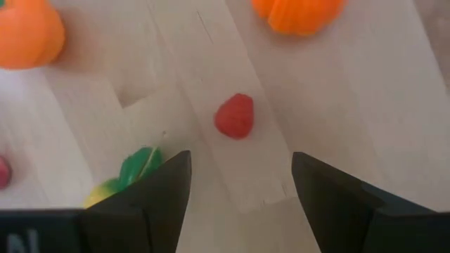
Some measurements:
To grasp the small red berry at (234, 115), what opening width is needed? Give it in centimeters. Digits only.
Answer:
2.5
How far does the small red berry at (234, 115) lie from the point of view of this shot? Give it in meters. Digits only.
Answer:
0.134
